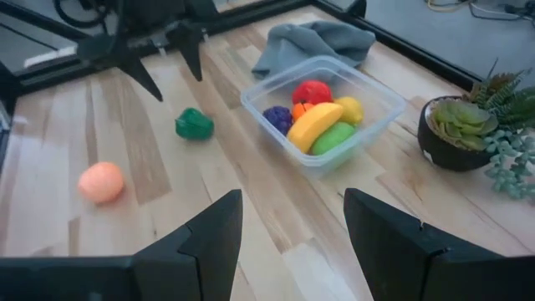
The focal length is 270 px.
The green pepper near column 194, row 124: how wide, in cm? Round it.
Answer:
The green pepper near column 194, row 124 has a width of 5 centimetres.
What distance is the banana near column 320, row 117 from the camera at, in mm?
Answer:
The banana near column 320, row 117 is at a depth of 335 millimetres.
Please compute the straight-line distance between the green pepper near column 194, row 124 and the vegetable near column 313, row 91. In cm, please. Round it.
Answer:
The direct distance between the green pepper near column 194, row 124 and the vegetable near column 313, row 91 works out to 18 centimetres.
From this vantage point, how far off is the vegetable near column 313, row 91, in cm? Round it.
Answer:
The depth of the vegetable near column 313, row 91 is 40 centimetres.
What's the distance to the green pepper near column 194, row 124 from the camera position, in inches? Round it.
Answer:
The estimated depth of the green pepper near column 194, row 124 from the camera is 16 inches.
